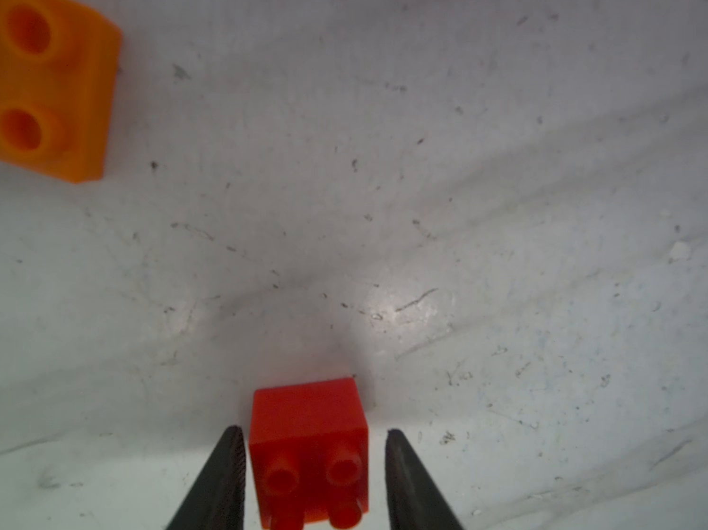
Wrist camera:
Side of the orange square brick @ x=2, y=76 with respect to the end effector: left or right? left
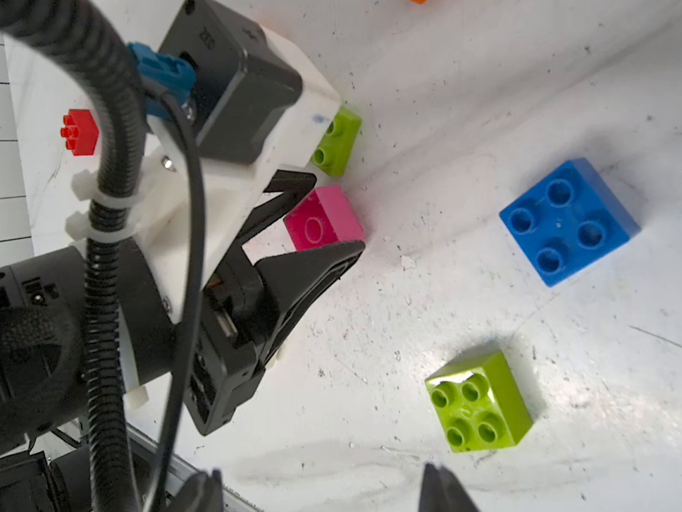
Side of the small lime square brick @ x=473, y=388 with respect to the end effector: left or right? right
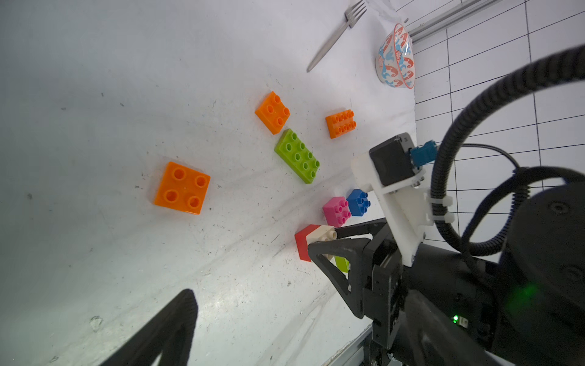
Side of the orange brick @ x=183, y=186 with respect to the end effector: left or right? left
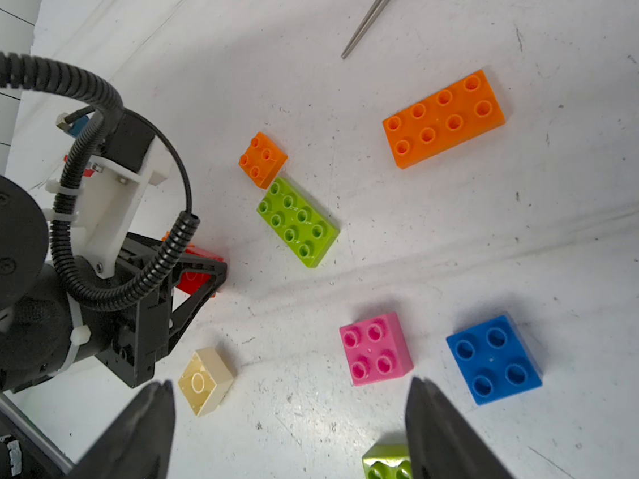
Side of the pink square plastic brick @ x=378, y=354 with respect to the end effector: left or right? right
